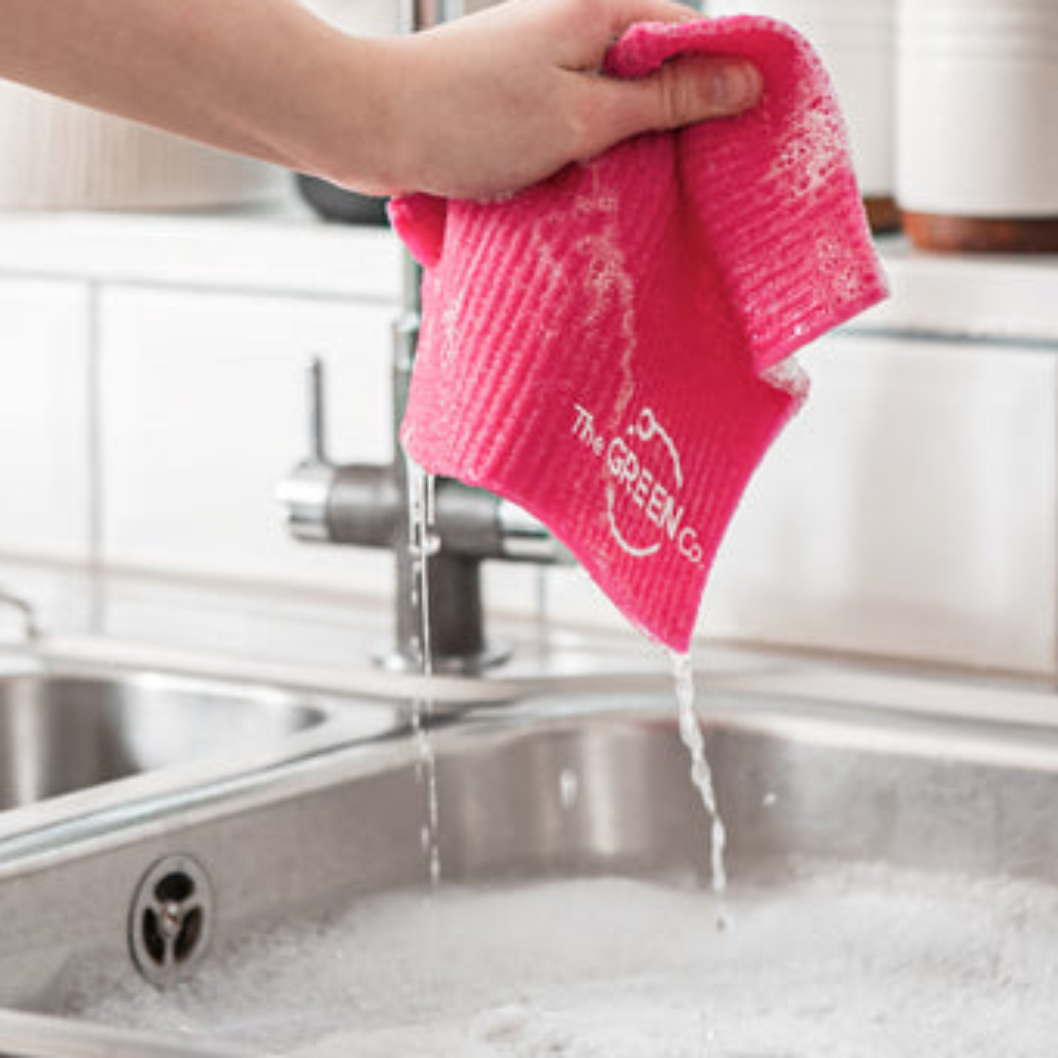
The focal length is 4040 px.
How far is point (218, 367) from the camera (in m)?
1.497
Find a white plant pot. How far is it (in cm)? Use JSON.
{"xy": [85, 141], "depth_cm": 153.4}
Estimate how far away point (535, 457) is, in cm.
108.5
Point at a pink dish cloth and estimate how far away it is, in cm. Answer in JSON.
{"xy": [640, 318], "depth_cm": 109.9}
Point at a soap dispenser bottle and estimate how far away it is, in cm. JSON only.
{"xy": [1003, 17], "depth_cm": 136.2}
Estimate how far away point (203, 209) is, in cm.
155.3
